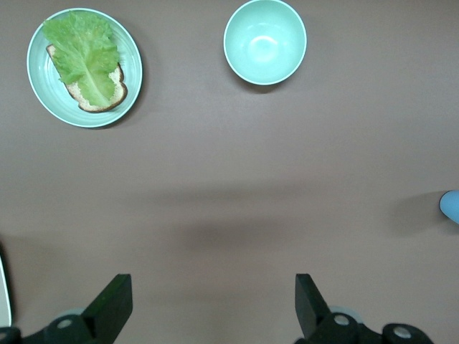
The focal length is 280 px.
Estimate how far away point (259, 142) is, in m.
0.527
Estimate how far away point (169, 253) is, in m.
0.562
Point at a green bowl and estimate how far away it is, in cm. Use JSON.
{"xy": [51, 93], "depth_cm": 50.3}
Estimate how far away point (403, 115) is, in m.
0.519
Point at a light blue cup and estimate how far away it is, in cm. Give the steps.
Location: (265, 39)
Endpoints: (224, 42), (306, 42)
Span in the image = 306 − 224 = 82 px
True span ≈ 13.6 cm
Depth = focal length × true span ÷ span in the image = 280 × 13.6 ÷ 82 = 46.4 cm
